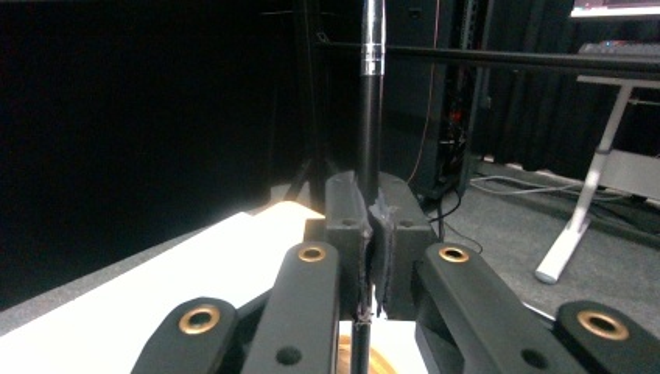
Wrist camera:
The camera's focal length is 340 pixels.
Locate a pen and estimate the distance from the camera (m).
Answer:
(x=372, y=94), 0.09 m
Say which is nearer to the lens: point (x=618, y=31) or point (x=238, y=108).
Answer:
Point (x=238, y=108).
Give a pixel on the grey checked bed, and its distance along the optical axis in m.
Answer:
I can't spot any grey checked bed.
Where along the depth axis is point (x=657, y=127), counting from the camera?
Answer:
Depth: 1.27 m.
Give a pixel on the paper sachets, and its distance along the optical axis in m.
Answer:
I don't see any paper sachets in this image.
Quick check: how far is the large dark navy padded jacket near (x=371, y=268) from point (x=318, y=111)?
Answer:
I don't see the large dark navy padded jacket anywhere in the frame.
